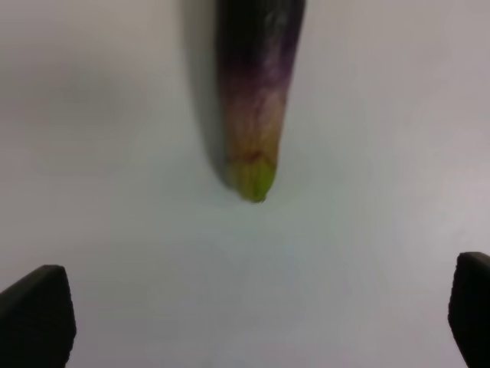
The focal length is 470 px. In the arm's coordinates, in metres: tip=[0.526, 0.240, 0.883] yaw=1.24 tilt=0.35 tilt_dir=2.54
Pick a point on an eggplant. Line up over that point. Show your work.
Eggplant: pixel (259, 31)
Where the gripper would land: (228, 217)
Error right in the picture ≈ 0.015 m
Error up in the picture ≈ 0.090 m
Picture right, in the arm's axes = (cos(yaw), sin(yaw)) = (cos(1.24), sin(1.24)) = (0.325, 0.946)
Picture up, in the arm's axes = (-sin(yaw), cos(yaw)) = (-0.946, 0.325)
Move = error right × picture right + error up × picture up = 0.015 × (0.325, 0.946) + 0.090 × (-0.946, 0.325) = (-0.080, 0.043) m
Target = tip + move = (0.526, 0.240) + (-0.080, 0.043) = (0.446, 0.283) m
Distance to move = √((-0.080)² + 0.043²) = 0.091 m
Lined up already (within 0.02 m)? 0.091 ≥ 0.02, so no
